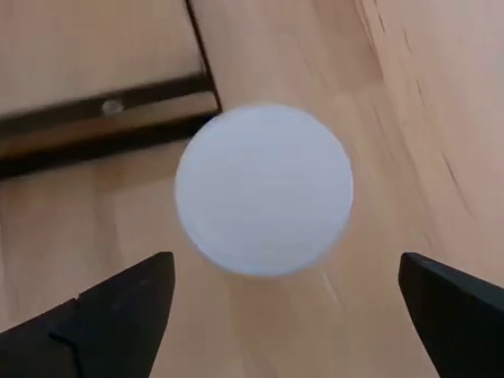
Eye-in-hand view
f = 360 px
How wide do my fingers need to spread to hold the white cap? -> about 4.1 cm
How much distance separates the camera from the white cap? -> about 8.6 cm
